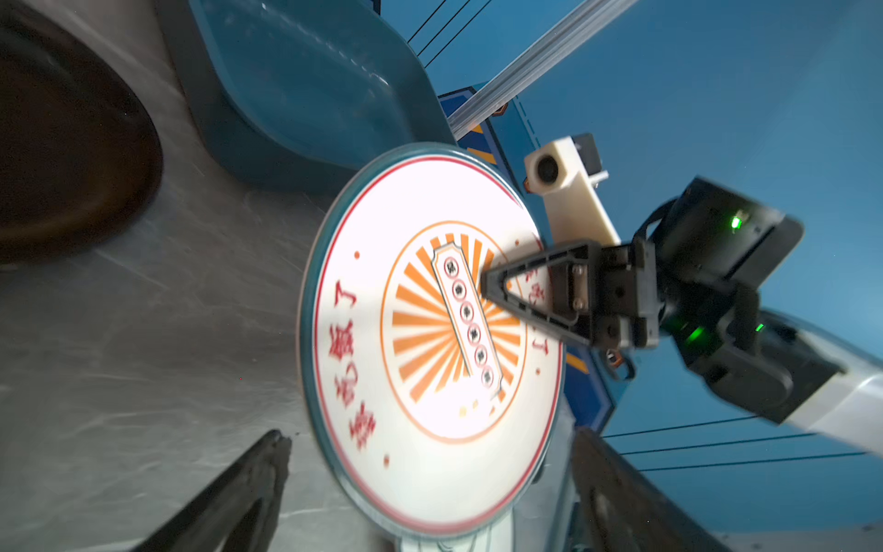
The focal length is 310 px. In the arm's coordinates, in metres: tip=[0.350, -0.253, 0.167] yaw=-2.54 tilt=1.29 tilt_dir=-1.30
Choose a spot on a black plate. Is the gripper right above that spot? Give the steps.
Black plate: pixel (81, 152)
Where the gripper would land: (350, 464)
Offset right in the image ≈ -0.135 m
Offset up in the image ≈ 0.140 m
Image right, in the arm's axes = (cos(yaw), sin(yaw)) = (cos(-2.54), sin(-2.54)) = (-0.824, -0.566)
Image up, in the arm's axes = (-sin(yaw), cos(yaw)) = (0.566, -0.824)
Move = offset right × image right + offset up × image up = -0.135 × (-0.824, -0.566) + 0.140 × (0.566, -0.824) = (0.190, -0.039) m
Goal = tip + move = (0.350, -0.253) + (0.190, -0.039) = (0.540, -0.292) m
Distance to move = √(0.190² + (-0.039)²) = 0.194 m
Lined up (within 0.02 m)? 0.194 ≥ 0.02, so no
